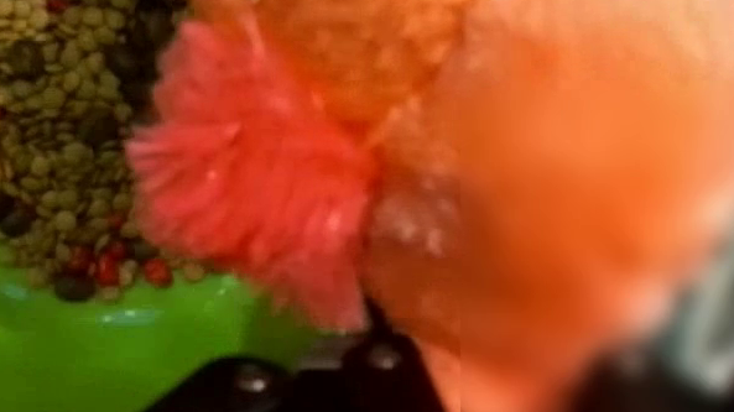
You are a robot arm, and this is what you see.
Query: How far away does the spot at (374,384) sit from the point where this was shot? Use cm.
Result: 12.1 centimetres
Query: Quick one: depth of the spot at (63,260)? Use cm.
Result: 23.4 centimetres
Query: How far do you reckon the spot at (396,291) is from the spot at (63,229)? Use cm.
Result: 13.6 centimetres
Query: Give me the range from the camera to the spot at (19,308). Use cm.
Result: 22.6 centimetres
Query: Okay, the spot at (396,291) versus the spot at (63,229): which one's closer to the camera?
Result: The spot at (396,291)
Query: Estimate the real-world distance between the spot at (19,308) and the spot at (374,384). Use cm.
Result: 13.9 centimetres
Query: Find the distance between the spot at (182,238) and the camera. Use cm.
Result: 12.1 centimetres
